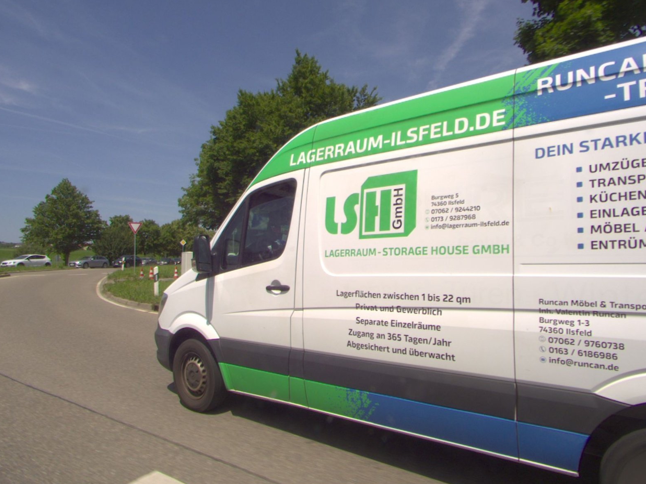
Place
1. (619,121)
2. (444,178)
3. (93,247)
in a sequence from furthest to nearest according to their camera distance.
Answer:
1. (93,247)
2. (444,178)
3. (619,121)

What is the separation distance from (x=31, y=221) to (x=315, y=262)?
6150 centimetres

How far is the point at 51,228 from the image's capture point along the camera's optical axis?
166 ft

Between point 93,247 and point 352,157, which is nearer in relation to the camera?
point 352,157

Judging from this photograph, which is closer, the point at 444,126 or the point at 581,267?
the point at 581,267

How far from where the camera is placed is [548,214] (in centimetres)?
219

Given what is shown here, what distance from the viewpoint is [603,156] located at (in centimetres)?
209

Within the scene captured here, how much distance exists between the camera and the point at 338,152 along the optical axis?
3.09 meters

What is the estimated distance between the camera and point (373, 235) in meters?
2.81

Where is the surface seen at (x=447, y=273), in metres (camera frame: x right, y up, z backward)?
(0.77, -0.19, -2.48)

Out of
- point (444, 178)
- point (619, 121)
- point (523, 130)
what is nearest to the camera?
point (619, 121)

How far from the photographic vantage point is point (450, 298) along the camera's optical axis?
7.93 ft

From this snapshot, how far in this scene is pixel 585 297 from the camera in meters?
2.05

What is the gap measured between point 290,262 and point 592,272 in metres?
2.00

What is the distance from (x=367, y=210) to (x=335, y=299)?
661 millimetres

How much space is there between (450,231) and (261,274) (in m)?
1.64

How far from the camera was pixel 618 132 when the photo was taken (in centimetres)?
207

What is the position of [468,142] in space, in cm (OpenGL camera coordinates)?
(92, 60, -253)

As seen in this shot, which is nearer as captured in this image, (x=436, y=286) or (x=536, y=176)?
(x=536, y=176)

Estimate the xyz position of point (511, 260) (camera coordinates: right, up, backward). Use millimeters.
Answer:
(1085, -102, -2280)

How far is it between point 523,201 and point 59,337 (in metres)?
8.10

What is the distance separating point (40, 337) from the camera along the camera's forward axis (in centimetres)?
735

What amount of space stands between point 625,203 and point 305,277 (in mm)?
2036
